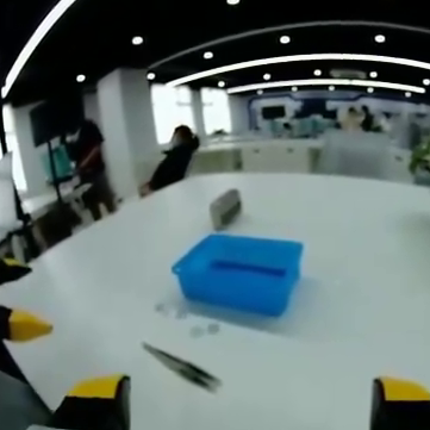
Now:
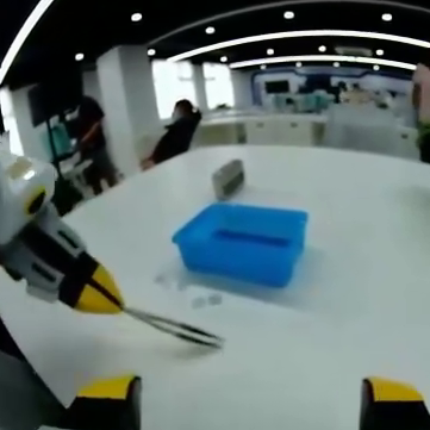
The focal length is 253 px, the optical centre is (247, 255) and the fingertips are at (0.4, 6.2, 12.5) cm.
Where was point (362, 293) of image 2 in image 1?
[356, 319]
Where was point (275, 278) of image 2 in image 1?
[271, 307]
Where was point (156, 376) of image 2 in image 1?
[156, 401]
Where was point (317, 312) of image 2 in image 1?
[312, 338]
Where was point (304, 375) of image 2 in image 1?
[300, 399]
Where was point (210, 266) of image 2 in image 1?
[208, 296]
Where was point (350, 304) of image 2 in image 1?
[344, 329]
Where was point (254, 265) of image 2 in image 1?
[251, 295]
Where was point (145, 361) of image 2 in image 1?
[143, 385]
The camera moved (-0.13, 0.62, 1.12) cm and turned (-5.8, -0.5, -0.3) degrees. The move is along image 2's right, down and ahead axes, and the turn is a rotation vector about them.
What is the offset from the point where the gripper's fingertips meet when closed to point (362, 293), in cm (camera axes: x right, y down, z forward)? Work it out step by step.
Same point in image 1: (356, 319)
Lens distortion: too large to triangulate
Depth by eye ~ 29.6 cm
Right of the camera ~ 14.6 cm
Down from the camera ~ 4.8 cm
From the fingertips = (right, down, depth) - fingertips = (14.6, 4.8, 29.6) - (0.4, 6.2, 12.5) = (14.2, -1.4, 17.1) cm
Between the fingers? no
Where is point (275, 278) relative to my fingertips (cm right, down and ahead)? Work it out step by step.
Same point in image 1: (271, 307)
Lens distortion: small
With the camera's turn undone = (271, 307) rotated by (5.8, 0.5, 0.3) degrees = (273, 281)
Parallax in y = 281 - 278 = 3 px, too small to triangulate
Depth by eye ~ 31.6 cm
Right of the camera = (x - centre x) * depth / focal length = (275 - 247) * 31.6 / 253 = 3.5 cm
Down from the camera = (y - centre y) * depth / focal length = (278 - 255) * 31.6 / 253 = 2.9 cm
From the fingertips = (right, down, depth) - fingertips = (3.5, 2.9, 31.6) - (0.4, 6.2, 12.5) = (3.1, -3.3, 19.1) cm
Between the fingers? no
